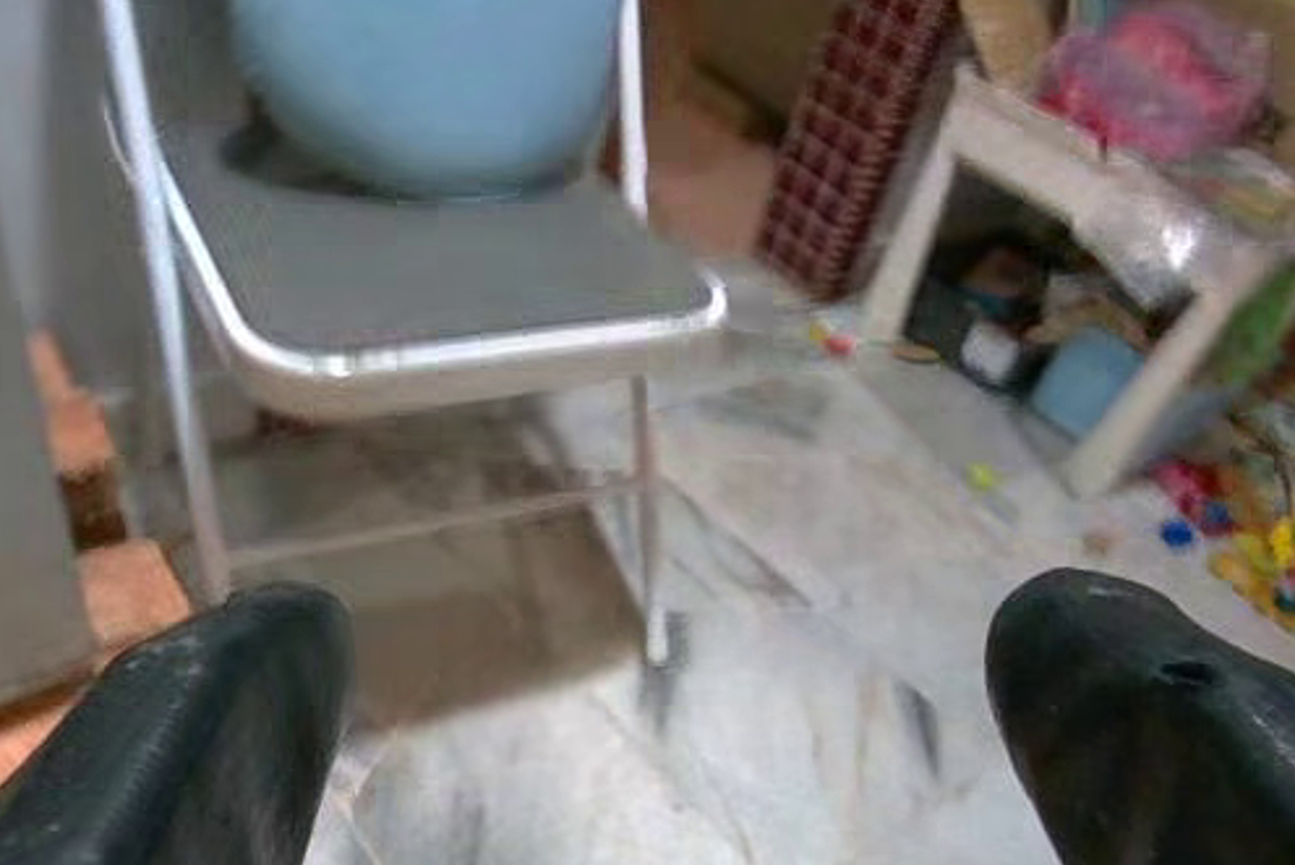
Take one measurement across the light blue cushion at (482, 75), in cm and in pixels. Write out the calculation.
Real size: about 29.8 cm
Edge pixels: (244, 75), (612, 75)
Size in pixels = 612 - 244 = 368 px
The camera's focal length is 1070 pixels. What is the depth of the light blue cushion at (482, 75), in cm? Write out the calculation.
Distance from the camera = focal length * real size / size in pixels = 1070 * 29.8 / 368 = 86.6 cm
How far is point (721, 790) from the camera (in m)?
0.998
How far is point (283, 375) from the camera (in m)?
0.661
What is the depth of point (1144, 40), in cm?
126.7
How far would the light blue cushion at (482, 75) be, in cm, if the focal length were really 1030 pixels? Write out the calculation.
Distance from the camera = focal length * real size / size in pixels = 1030 * 29.8 / 368 = 83.4 cm
